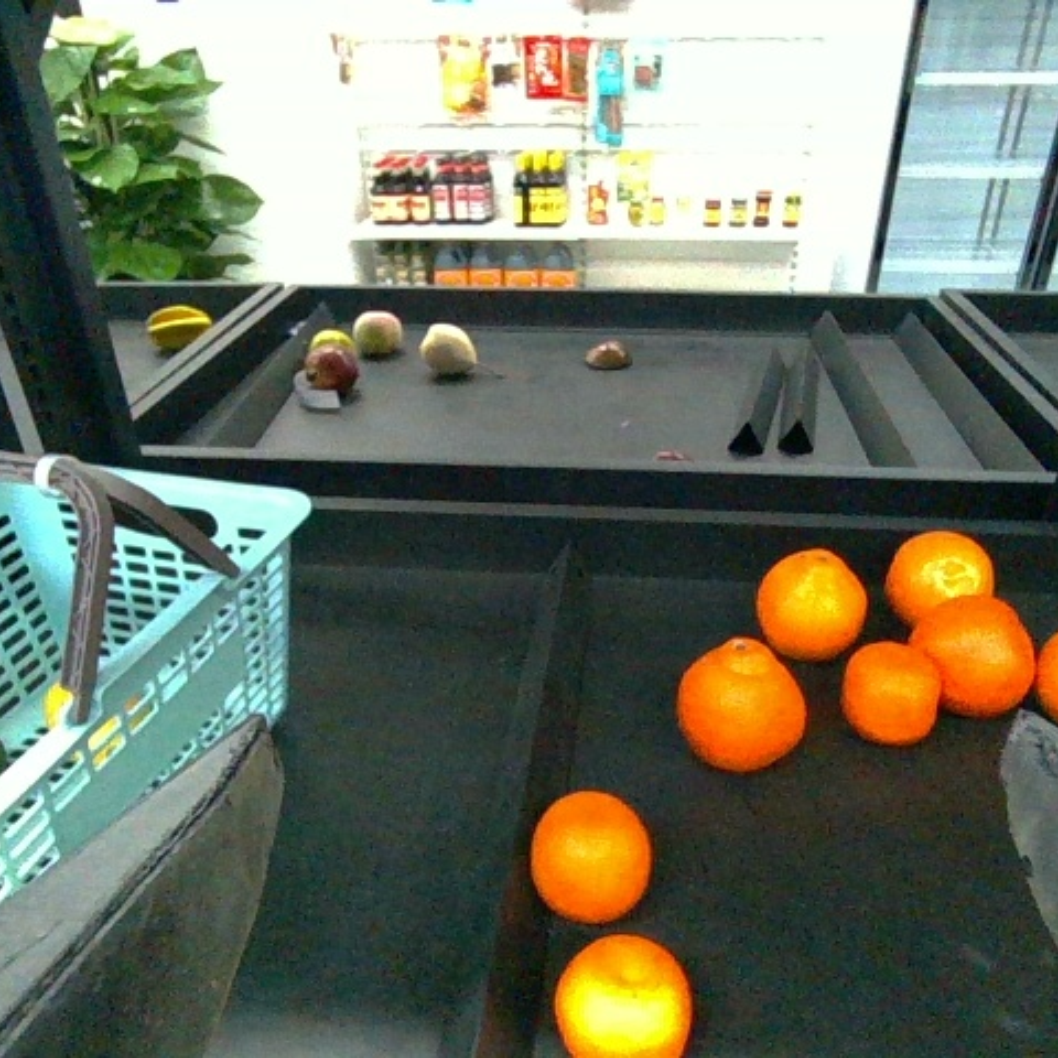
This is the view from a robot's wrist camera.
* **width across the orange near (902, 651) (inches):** 2.8
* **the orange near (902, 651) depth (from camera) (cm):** 69.0
